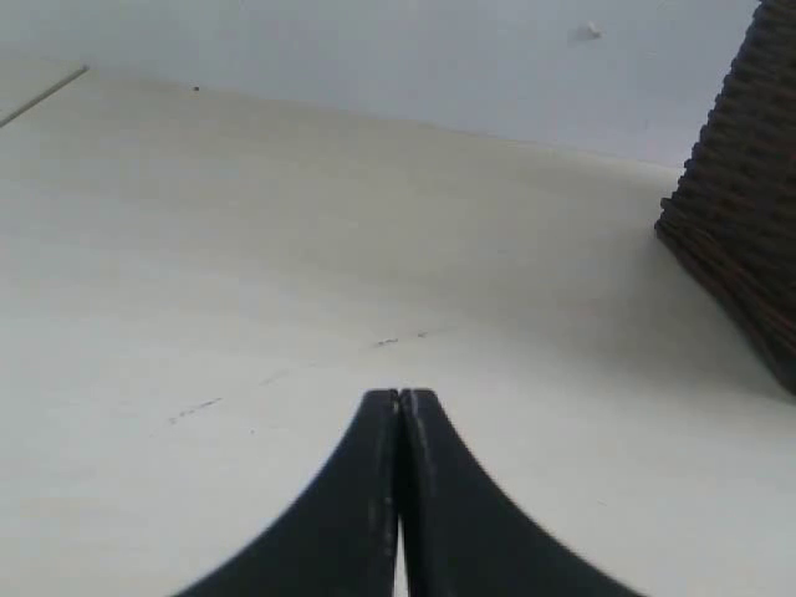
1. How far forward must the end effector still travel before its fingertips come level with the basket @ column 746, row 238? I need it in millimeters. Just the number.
344
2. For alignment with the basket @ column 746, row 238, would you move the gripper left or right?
right
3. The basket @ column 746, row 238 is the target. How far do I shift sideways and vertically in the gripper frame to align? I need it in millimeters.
right: 263, down: 68
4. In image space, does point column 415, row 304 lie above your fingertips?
yes
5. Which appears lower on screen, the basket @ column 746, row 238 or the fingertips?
the fingertips
